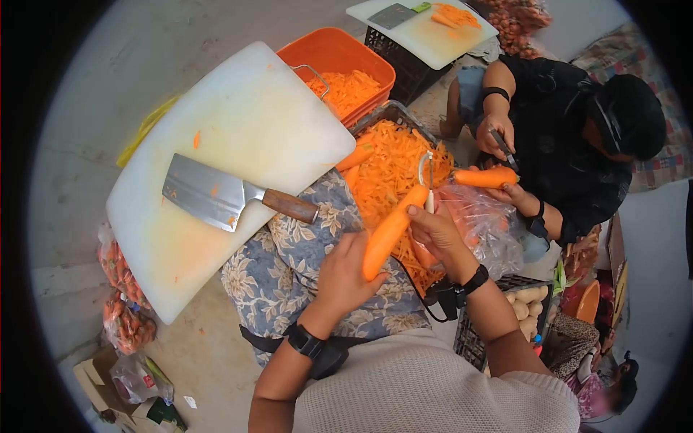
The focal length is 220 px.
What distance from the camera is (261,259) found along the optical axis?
0.36 metres

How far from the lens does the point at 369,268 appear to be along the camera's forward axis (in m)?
0.33

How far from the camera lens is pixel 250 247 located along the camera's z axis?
34.8 cm

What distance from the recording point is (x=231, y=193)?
0.31 metres

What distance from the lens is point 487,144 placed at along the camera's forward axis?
1.167ft

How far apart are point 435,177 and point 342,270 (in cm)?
36.7

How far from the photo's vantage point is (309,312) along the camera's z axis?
30.8cm

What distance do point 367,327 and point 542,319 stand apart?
0.89 m

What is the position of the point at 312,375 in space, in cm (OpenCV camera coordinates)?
(-8.2, 22.6, 28.0)

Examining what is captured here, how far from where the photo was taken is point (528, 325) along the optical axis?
2.198 ft

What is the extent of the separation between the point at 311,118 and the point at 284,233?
0.21 m

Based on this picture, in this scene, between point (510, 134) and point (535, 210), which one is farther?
point (535, 210)

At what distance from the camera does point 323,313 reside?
0.30m

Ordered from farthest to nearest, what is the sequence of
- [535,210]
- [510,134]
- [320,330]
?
[535,210], [510,134], [320,330]

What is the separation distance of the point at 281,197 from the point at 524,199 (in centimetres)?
52.6

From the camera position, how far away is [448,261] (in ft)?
1.09

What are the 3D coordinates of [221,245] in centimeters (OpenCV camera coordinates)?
(-23.9, 2.7, 31.1)

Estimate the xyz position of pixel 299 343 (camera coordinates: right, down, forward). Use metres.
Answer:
(-0.098, 0.168, 0.285)

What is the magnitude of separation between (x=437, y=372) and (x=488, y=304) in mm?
157

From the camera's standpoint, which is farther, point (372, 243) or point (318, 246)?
point (318, 246)

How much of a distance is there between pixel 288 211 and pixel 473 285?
31.1 cm

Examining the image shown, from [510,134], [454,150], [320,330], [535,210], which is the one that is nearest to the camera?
[320,330]
